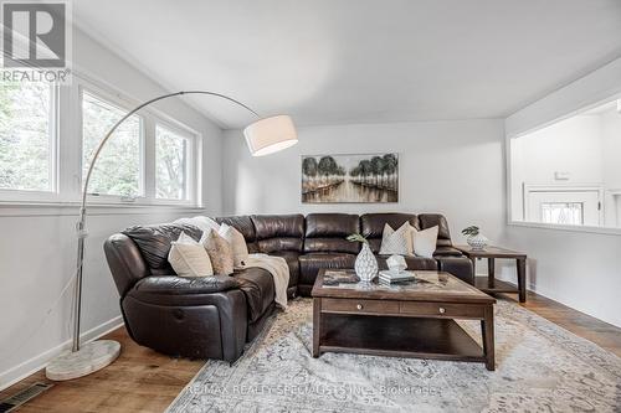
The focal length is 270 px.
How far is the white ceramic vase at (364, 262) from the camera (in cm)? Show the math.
Opposite edges: (361, 244), (377, 274)
True size ≈ 26.7 cm
Size in the image = √((377 − 361)² + (274 − 244)²) = 34 px
Distance from the camera = focal length × true size ÷ size in the image = 270 × 26.7 ÷ 34 = 212.0 cm
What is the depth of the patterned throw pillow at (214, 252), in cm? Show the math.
Opposite edges: (209, 229), (229, 275)
True size ≈ 42.6 cm
Size in the image = √((229 − 209)² + (275 − 229)²) = 50 px
Distance from the camera = focal length × true size ÷ size in the image = 270 × 42.6 ÷ 50 = 230.0 cm
